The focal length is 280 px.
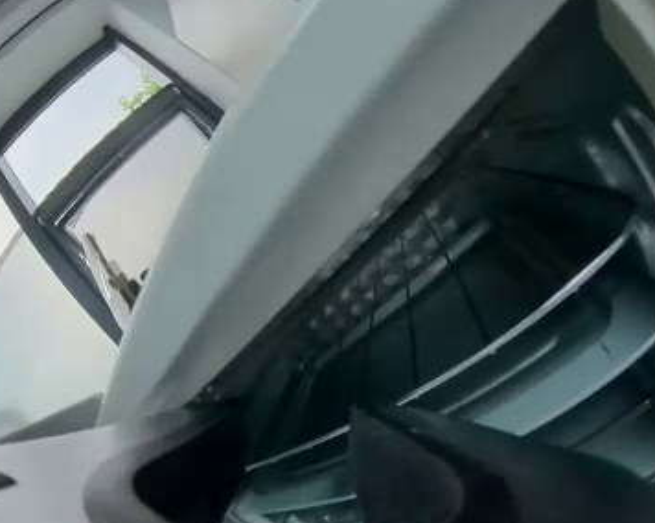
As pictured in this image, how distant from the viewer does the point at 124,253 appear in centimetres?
106.3

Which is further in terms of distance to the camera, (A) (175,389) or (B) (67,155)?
(B) (67,155)

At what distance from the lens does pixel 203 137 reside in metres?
1.20

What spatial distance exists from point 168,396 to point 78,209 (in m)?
1.37

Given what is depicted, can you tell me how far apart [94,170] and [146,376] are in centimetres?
133.9

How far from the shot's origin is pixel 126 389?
7.7 cm

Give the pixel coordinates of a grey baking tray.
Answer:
(595, 336)

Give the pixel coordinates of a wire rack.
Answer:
[446, 260]

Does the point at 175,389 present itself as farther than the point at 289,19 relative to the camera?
No

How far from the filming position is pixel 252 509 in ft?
0.58

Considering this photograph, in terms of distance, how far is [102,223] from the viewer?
1.00 metres

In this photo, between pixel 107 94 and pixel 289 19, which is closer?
pixel 289 19

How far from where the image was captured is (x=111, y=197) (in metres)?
1.01

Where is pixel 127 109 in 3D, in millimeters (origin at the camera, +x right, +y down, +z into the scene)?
(-969, -765, 1073)

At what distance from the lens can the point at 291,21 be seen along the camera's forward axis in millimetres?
510

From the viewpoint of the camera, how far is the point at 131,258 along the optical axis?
108.0cm

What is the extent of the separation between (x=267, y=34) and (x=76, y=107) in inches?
48.26

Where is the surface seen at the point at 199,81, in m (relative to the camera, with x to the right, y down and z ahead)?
(-0.517, -0.756, 0.970)

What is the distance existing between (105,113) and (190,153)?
51.7 cm
